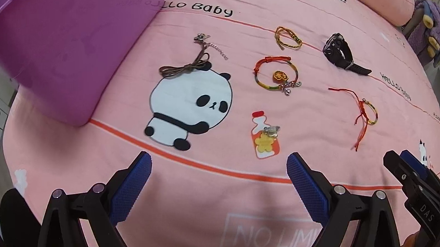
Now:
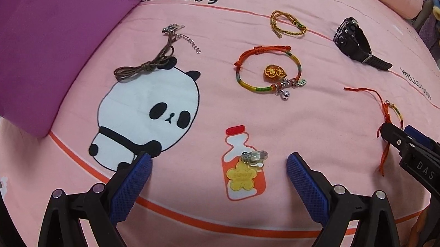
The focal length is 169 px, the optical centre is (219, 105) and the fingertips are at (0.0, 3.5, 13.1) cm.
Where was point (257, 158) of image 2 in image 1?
[273, 130]
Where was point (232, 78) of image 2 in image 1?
[252, 79]
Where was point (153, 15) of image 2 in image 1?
[179, 22]
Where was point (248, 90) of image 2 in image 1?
[263, 88]
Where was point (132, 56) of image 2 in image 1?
[171, 57]
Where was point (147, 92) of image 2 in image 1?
[191, 87]
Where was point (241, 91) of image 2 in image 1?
[259, 88]
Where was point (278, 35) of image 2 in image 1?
[281, 48]
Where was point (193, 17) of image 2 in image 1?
[215, 28]
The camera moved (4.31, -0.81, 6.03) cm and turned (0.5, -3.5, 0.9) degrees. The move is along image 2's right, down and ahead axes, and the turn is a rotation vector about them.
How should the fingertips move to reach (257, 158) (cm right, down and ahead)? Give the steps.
Same point in image 1: (273, 130)
Lens distortion: small
Without the rotation = (273, 130) rotated by (-0.5, 3.5, -0.9) degrees = (285, 131)
Disparity in x = 285 − 257 = 28 px
Pixels from centre = 285 − 219 = 66 px
Depth = (focal length × move right − pixels from centre × move ahead) ÷ disparity = (169 × 4.31 − 66 × 6.03) ÷ 28 = (728.39 − 397.98) ÷ 28 = 330.41 ÷ 28 = 11.8 cm
Right of the camera ≈ 2.8 cm
Down from the camera ≈ 3.9 cm
From the fingertips = (right, down, depth) − fingertips = (2.8, 3.9, 11.8) − (0.0, 3.5, 13.1) = (2.8, 0.4, -1.3) cm
Between the fingers? maybe
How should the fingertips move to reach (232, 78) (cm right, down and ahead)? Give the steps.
Same point in image 1: (252, 79)
Lens distortion: small
Without the rotation = (252, 79) rotated by (-0.5, 3.5, -0.9) degrees = (262, 80)
Disparity in x = 262 − 232 = 30 px
Pixels from centre = 262 − 219 = 43 px
Depth = (focal length × move right − pixels from centre × move ahead) ÷ disparity = (169 × 4.31 − 43 × 6.03) ÷ 30 = (728.39 − 259.29) ÷ 30 = 469.1 ÷ 30 = 15.6 cm
Right of the camera = (x − centre x) × depth ÷ focal length = (232 − 219) × 15.6 ÷ 169 = 1.2 cm
Down from the camera = (y − centre y) × depth ÷ focal length = (78 − 105) × 15.6 ÷ 169 = -2.5 cm
From the fingertips = (right, down, depth) − fingertips = (1.2, -2.5, 15.6) − (0.0, 3.5, 13.1) = (1.2, -6.0, 2.5) cm
Between the fingers? no
